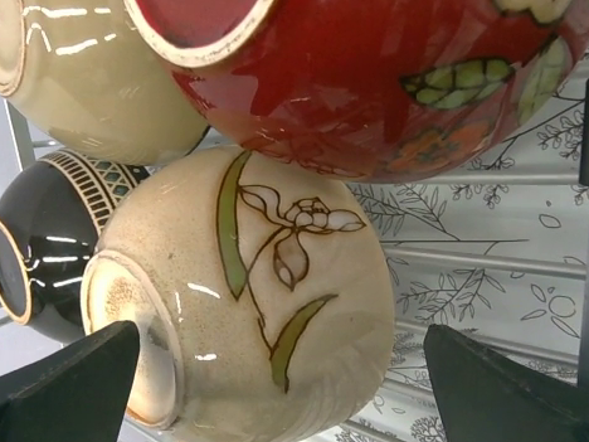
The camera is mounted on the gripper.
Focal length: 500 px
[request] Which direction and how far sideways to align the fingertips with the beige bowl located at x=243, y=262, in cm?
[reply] 1.0 cm to the left
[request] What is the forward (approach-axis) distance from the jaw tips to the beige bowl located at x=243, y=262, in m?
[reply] 0.006 m
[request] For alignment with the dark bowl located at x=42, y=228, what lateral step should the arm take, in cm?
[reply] 10.5 cm to the left
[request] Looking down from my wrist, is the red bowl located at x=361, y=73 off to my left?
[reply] no
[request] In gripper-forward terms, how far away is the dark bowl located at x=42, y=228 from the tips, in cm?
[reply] 7.0 cm
